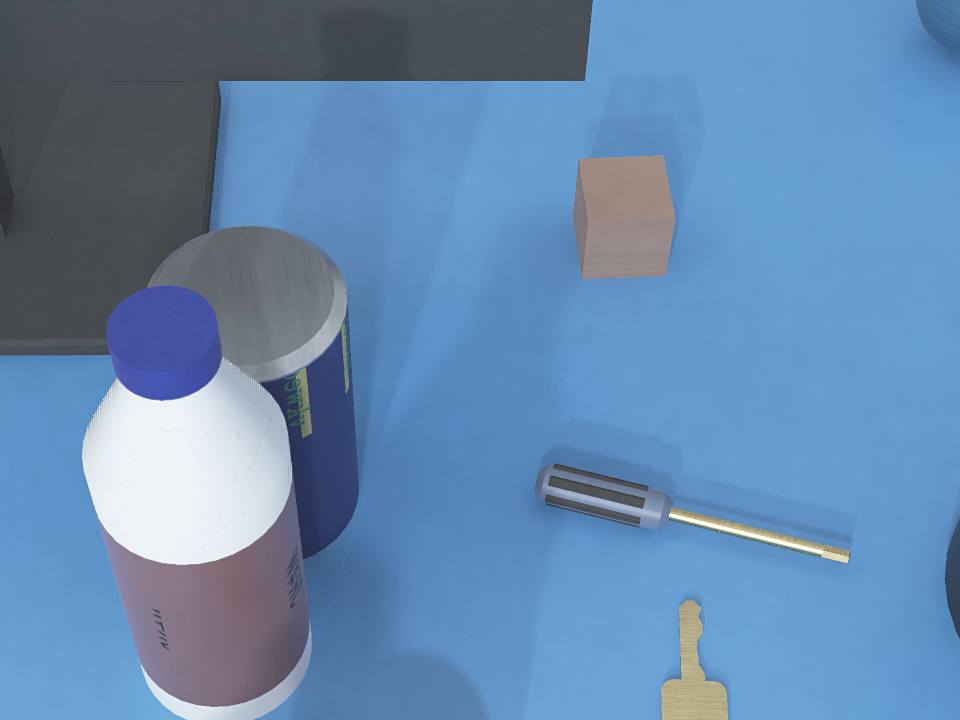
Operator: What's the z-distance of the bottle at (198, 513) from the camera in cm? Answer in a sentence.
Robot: The bottle at (198, 513) appears at a camera distance of 48.9cm.
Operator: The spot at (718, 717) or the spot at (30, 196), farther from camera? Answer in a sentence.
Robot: Of the spot at (718, 717) and the spot at (30, 196), the camera is farther from the spot at (30, 196).
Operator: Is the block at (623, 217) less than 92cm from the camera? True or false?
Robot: true
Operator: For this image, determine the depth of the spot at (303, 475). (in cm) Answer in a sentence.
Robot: The spot at (303, 475) is at a depth of 58.6cm.
